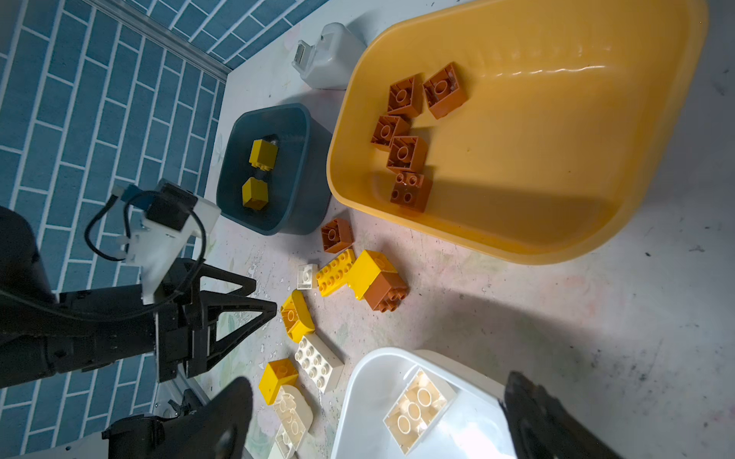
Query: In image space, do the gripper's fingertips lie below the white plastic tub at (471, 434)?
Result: No
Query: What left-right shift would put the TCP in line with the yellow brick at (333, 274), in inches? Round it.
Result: Left by 2 inches
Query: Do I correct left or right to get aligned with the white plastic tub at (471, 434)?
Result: Right
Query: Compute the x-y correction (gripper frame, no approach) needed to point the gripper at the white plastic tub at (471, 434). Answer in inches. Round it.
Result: Right by 3 inches and down by 5 inches
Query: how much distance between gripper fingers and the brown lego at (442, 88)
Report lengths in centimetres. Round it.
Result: Approx. 26 centimetres
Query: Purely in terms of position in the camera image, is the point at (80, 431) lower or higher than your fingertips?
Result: Lower
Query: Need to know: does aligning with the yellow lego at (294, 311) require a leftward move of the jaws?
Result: Yes
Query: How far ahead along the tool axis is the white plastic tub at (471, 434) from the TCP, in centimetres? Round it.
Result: Approx. 6 centimetres
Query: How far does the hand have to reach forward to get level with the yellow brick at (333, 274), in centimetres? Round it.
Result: Approx. 21 centimetres
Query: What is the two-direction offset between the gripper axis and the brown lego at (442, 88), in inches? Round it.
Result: Right by 3 inches and up by 4 inches
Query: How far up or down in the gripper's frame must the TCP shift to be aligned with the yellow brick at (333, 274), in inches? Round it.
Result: Down by 4 inches
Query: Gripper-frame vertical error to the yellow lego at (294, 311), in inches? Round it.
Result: Down by 6 inches
